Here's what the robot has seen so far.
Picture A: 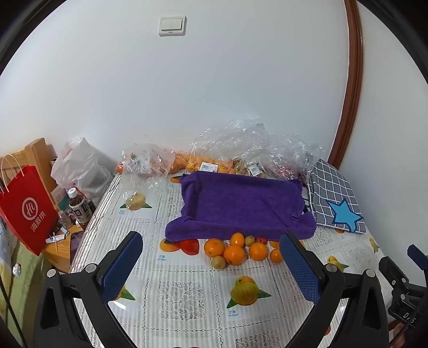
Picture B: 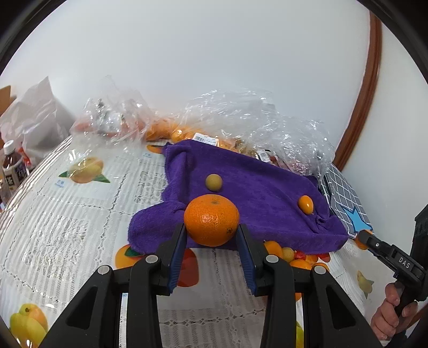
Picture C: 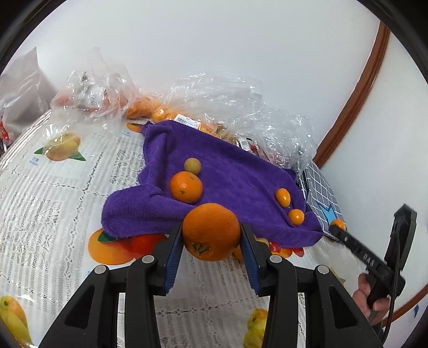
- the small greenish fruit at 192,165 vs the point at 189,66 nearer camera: small greenish fruit at 192,165
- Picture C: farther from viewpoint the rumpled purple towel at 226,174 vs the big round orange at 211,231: rumpled purple towel
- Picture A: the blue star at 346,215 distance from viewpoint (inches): 16.1
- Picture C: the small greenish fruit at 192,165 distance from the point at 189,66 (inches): 12.0
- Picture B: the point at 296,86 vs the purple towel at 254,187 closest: purple towel at 254,187
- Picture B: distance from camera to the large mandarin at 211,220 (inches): 4.2
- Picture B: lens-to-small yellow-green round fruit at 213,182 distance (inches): 9.9
